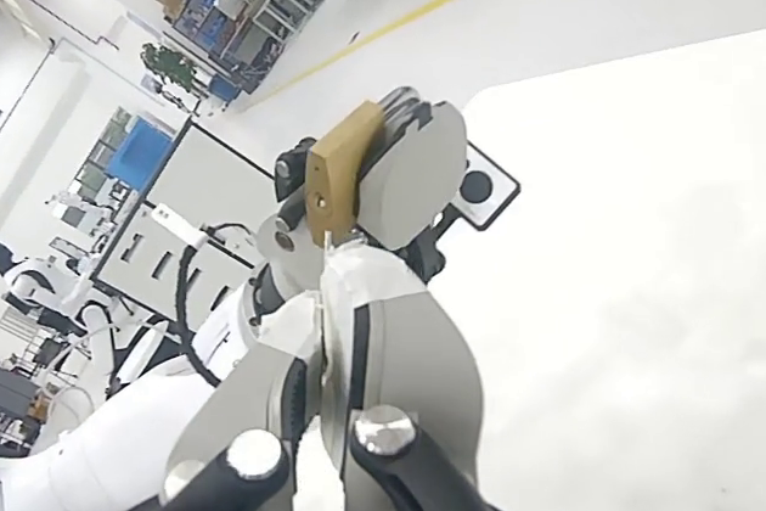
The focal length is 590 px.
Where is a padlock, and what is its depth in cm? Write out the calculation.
Pixel: (339, 169)
Endpoints: (315, 245), (355, 108)
Apparent size = √((355 - 315)² + (245 - 108)²) = 143 px
Real size ≈ 5.1 cm
Distance = focal length · real size / apparent size = 590 · 5.1 / 143 = 21.0 cm
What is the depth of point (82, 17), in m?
5.98
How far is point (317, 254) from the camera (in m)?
0.27
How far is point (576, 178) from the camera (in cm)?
52.5
